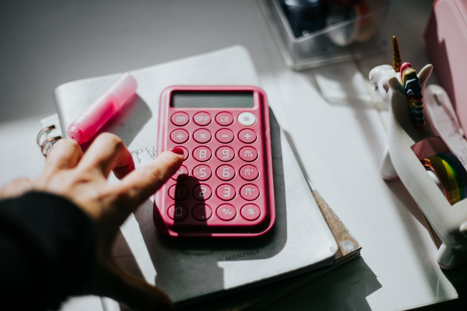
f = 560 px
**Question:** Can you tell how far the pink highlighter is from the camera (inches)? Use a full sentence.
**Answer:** The camera is separated from the pink highlighter by 18.5 inches.

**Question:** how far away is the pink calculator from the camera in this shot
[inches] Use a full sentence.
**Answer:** Seen from the camera, the pink calculator lies at a depth of 17.5 inches.

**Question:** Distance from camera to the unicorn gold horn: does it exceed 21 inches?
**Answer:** no

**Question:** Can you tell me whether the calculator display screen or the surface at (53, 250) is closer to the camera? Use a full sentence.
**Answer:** Between the calculator display screen and the surface at (53, 250), the lens is nearest to the surface at (53, 250).

